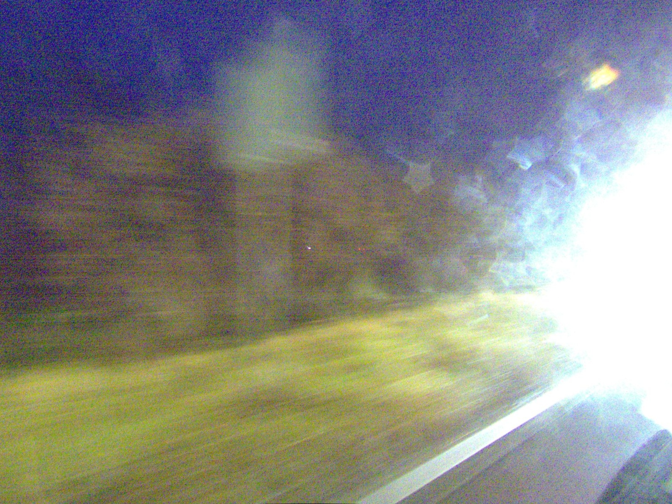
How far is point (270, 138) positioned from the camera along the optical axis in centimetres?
343

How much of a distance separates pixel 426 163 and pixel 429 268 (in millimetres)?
3557

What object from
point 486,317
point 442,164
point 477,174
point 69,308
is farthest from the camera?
point 442,164

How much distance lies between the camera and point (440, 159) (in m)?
12.6

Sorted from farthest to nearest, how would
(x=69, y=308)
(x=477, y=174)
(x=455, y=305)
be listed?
(x=477, y=174) > (x=455, y=305) > (x=69, y=308)

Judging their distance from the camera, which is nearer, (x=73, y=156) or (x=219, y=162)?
(x=73, y=156)

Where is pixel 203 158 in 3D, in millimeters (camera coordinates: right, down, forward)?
(-3066, -2069, 9446)

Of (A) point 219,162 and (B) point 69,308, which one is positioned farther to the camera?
(A) point 219,162

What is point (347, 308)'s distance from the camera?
10418 millimetres

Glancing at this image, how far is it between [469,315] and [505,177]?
7756 millimetres

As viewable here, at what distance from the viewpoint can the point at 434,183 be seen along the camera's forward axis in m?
12.6

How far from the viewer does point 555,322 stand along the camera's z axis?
23.5ft

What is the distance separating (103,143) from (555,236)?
82.8 m

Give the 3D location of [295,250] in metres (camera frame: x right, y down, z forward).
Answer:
(-0.86, -0.02, 8.77)

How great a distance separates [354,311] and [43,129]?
660cm

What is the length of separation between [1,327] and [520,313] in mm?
8304

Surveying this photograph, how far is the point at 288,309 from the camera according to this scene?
1006cm

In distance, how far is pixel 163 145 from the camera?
740cm

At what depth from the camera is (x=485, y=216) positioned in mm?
12636

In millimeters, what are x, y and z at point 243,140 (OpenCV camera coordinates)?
(-832, -973, 3713)

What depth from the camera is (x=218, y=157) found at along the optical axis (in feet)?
25.9

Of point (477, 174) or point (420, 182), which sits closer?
point (477, 174)

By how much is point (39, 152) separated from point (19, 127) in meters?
1.60
